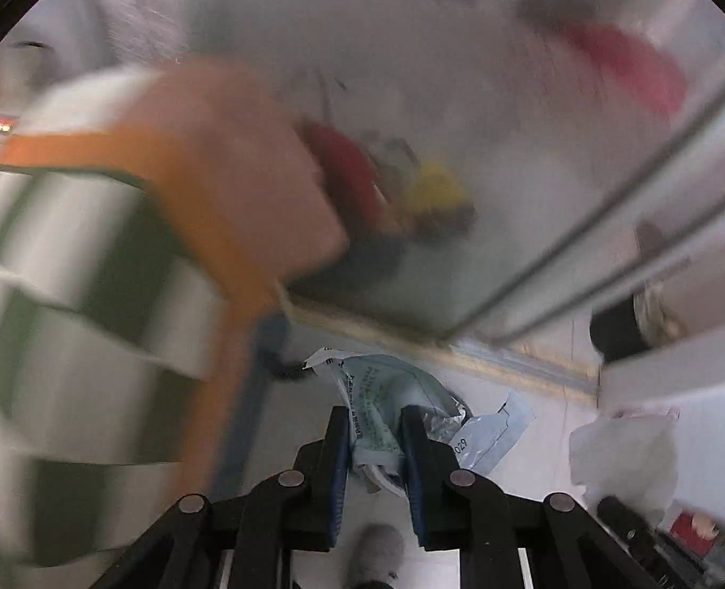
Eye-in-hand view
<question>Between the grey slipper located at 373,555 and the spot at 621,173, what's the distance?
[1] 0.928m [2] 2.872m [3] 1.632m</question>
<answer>[1]</answer>
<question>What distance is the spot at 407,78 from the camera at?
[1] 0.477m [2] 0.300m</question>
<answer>[2]</answer>
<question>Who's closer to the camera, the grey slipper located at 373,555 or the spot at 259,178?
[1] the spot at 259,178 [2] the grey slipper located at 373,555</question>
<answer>[1]</answer>
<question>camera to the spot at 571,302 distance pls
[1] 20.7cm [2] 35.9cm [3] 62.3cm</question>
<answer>[3]</answer>
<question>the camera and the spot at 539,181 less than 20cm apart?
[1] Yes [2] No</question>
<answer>[2]</answer>
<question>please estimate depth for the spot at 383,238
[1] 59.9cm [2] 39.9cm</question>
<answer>[1]</answer>
